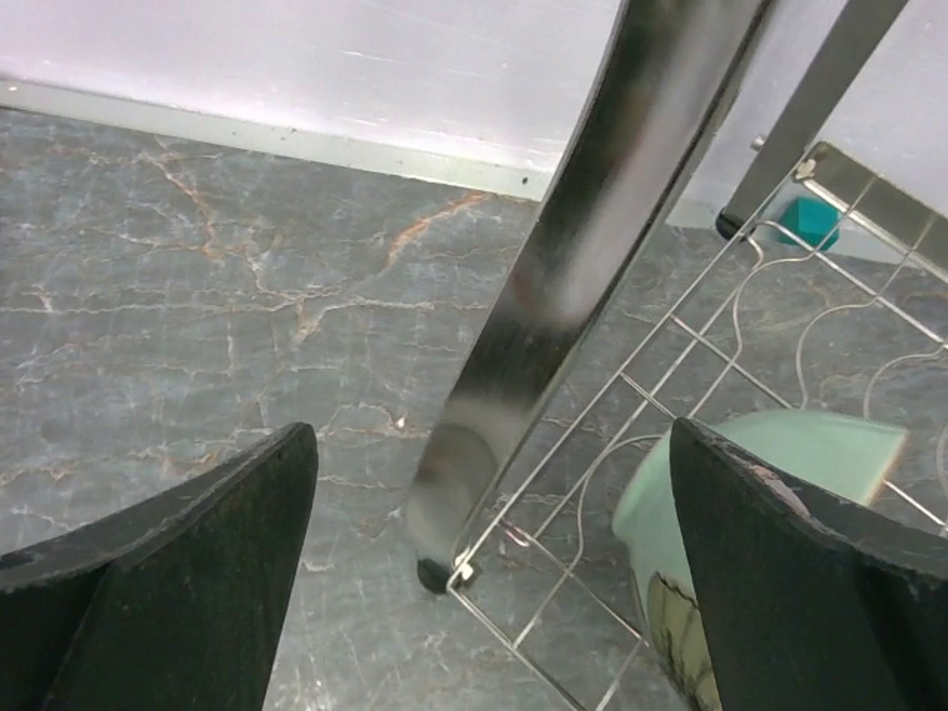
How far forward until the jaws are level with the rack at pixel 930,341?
Around 15.6 cm to go.
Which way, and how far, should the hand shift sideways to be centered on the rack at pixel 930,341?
Something like 25.0 cm right.
